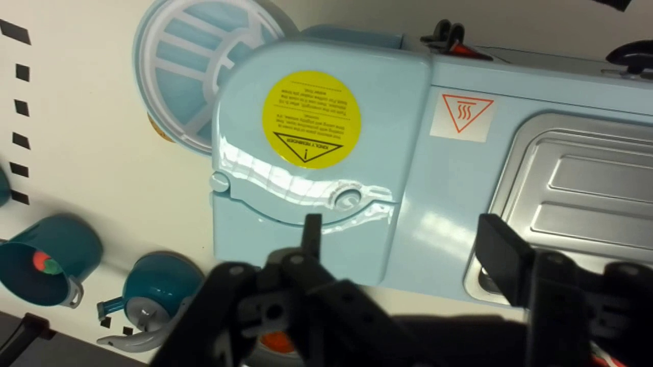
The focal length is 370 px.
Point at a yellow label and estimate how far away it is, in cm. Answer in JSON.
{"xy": [312, 120], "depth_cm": 24.2}
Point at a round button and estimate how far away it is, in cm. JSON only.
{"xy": [348, 199], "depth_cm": 26.4}
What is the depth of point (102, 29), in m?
0.45
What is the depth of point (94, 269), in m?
0.61
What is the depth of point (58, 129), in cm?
51.5
